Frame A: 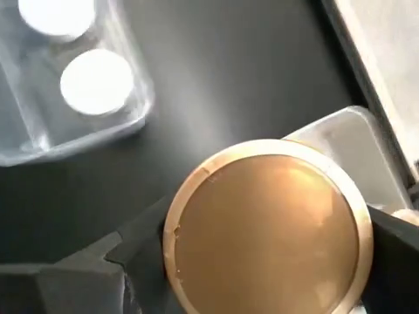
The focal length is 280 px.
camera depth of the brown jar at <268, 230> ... 3.1 inches
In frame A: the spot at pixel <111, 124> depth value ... 9.8 inches
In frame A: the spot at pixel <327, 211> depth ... 3.1 inches
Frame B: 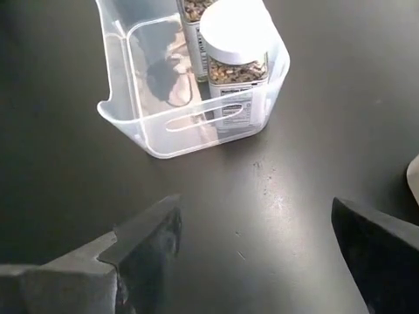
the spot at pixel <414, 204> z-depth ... 8.9 inches
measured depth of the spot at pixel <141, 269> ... 3.0 inches
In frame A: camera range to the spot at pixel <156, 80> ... 13.2 inches
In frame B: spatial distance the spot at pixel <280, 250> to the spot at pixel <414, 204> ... 4.8 inches
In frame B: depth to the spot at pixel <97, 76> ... 12.4 inches
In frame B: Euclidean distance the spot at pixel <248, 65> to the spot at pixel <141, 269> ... 5.7 inches
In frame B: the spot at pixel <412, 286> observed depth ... 2.5 inches
